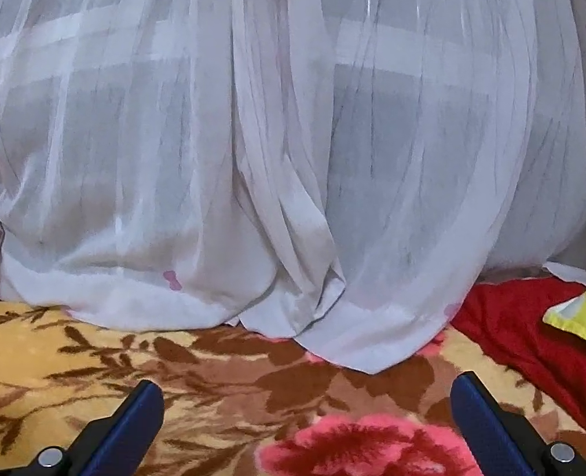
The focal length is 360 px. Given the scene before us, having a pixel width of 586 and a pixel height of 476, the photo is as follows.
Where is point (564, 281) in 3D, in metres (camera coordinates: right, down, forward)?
(0.418, 0.054, 0.429)

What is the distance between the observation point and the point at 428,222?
1.470 feet

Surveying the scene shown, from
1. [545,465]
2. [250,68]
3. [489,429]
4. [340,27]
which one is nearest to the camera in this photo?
[545,465]

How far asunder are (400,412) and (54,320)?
0.50 m

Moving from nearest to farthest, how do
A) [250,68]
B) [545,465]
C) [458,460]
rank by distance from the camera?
[545,465] < [458,460] < [250,68]

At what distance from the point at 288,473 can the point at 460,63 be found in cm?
55.6

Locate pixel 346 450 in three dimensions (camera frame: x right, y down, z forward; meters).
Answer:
(0.045, 0.181, 0.264)

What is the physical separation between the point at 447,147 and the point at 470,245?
5.54 inches

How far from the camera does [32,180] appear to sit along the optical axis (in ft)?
1.60

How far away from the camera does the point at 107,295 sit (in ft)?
1.60

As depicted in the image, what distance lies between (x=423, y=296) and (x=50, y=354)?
0.49m

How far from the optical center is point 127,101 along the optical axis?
1.483 ft

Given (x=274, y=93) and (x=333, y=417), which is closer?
(x=333, y=417)

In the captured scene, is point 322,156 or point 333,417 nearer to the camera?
point 333,417

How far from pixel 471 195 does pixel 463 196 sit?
11 mm

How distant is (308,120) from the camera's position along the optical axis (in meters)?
0.43

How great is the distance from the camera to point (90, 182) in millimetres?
472

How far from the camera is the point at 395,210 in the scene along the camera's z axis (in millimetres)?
481

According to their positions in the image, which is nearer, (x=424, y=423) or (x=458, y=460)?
(x=458, y=460)

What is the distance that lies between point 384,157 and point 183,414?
1.367 ft

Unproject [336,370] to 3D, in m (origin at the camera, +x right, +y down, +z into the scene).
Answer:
(0.051, 0.156, 0.398)

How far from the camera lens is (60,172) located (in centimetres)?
46.5

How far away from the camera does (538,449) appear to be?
0.192 feet
